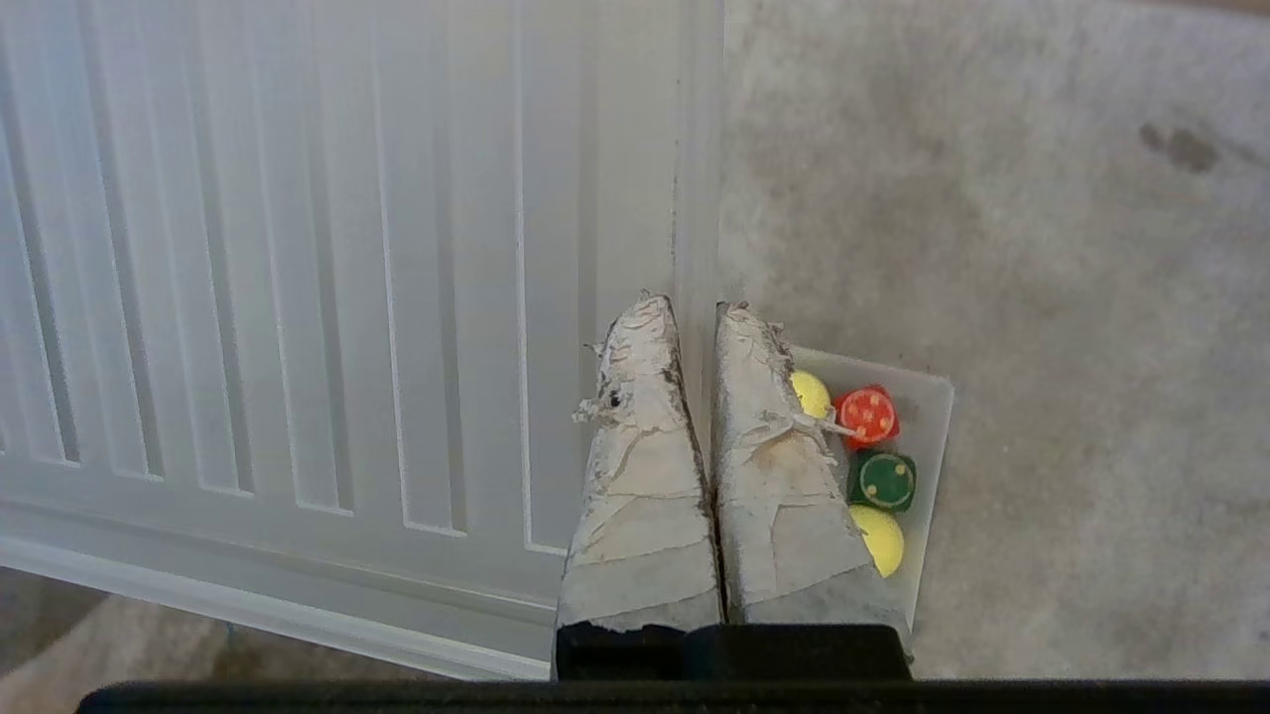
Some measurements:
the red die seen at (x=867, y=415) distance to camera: 58 cm.
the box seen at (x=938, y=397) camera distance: 55 cm.
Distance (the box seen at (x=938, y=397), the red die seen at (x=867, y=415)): 6 cm.
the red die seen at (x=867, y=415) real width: 5 cm.
